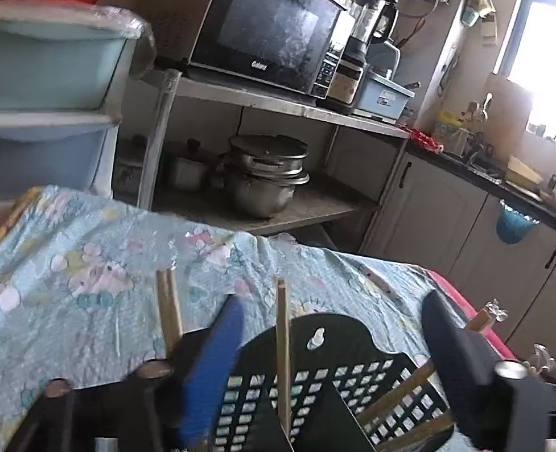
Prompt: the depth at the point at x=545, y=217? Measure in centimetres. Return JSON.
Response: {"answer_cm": 109.3}

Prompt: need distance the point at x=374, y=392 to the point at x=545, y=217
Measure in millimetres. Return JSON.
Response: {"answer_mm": 1297}

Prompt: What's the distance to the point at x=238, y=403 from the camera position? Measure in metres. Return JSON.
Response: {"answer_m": 0.202}

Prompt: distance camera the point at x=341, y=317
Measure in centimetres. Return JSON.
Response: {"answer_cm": 19.9}

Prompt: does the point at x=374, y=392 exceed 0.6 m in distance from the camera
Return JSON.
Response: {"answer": false}

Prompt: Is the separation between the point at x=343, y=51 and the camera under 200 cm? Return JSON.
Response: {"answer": true}

